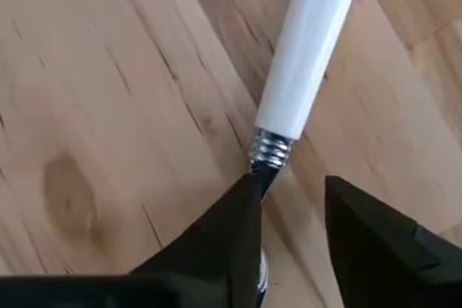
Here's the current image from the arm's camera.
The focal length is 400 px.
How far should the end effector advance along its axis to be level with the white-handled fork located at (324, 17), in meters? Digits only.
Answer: 0.010
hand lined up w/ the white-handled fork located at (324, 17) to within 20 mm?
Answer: no
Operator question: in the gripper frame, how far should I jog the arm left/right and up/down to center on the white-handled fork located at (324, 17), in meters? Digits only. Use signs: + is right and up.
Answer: [0.006, 0.045]
